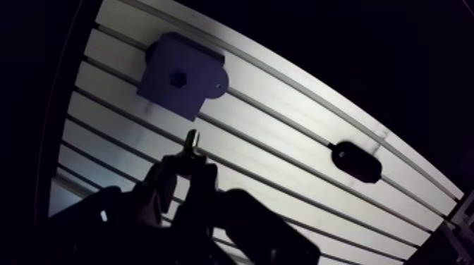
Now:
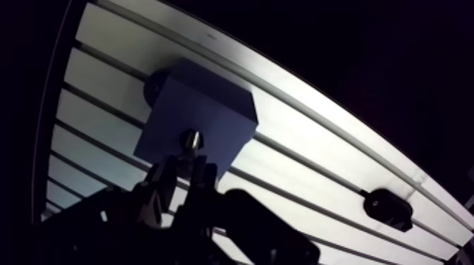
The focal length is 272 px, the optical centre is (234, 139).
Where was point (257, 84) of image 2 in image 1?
[229, 50]
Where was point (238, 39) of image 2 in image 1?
[214, 18]
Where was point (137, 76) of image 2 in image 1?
[140, 48]
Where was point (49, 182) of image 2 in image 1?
[61, 145]
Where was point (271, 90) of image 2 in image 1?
[241, 55]
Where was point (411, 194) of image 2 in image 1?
[377, 149]
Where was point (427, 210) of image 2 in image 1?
[398, 168]
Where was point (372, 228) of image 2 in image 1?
[346, 184]
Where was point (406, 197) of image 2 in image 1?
[372, 152]
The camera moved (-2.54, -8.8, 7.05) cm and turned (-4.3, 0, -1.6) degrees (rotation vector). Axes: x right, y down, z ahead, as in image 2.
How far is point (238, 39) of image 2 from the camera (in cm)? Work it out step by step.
Same point in image 1: (214, 18)
Lens distortion: too large to triangulate
Depth by eye ≈ 23.8 cm
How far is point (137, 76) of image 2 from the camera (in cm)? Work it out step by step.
Same point in image 1: (140, 48)
Lens distortion: too large to triangulate
Depth by eye ≈ 25.6 cm
